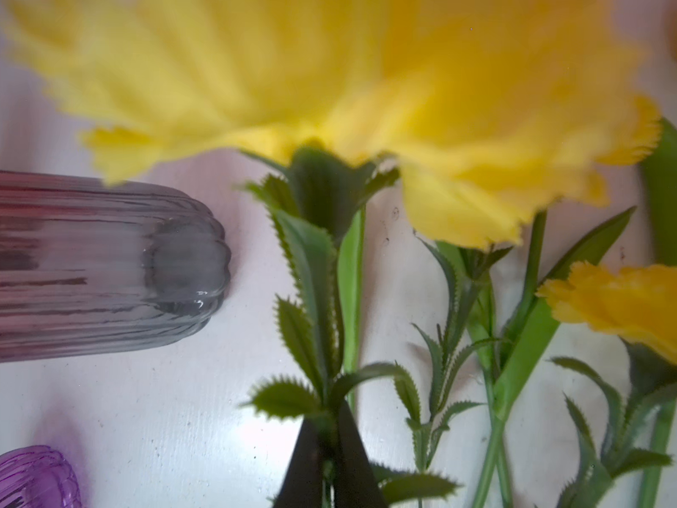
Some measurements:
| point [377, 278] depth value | 17.6cm. |
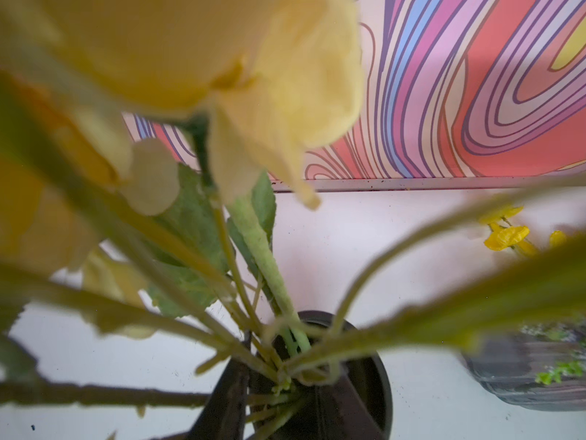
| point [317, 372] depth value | 7.8cm. |
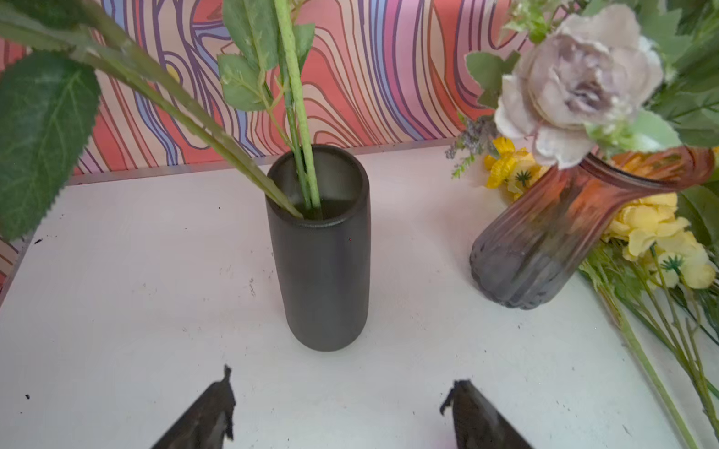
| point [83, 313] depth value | 34.8cm. |
